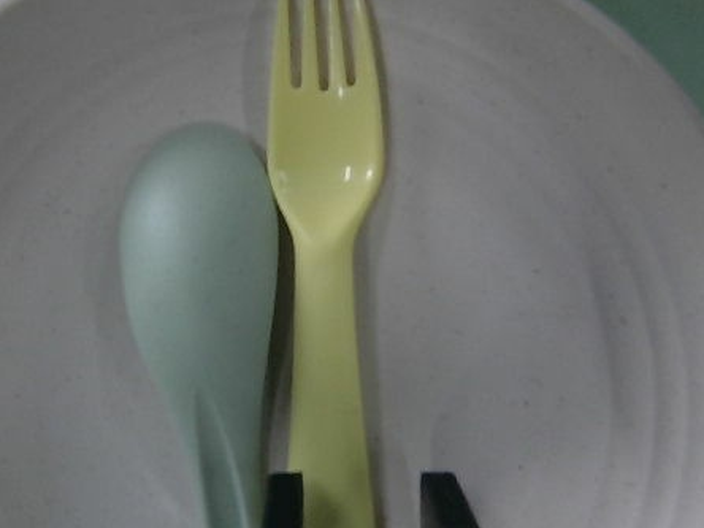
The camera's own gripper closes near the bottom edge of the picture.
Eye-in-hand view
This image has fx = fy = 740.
Along the gripper's pointing direction, the pale-yellow fork lies ahead of the fingertips by 0.011 m.
Compared with the fingertips, the pale grey-green spoon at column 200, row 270 sits off to the side by 0.035 m to the left.
Depth aside, aligning with the pale-yellow fork needs a move of 0.007 m to the left and 0.075 m up.
The displacement from the fingertips to the off-white plate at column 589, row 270 in the end-effector frame is 0.049 m to the right, 0.054 m up and 0.005 m forward.
Measured in the wrist cam image, the pale grey-green spoon's vertical distance from the end effector's aim line is 0.054 m up.
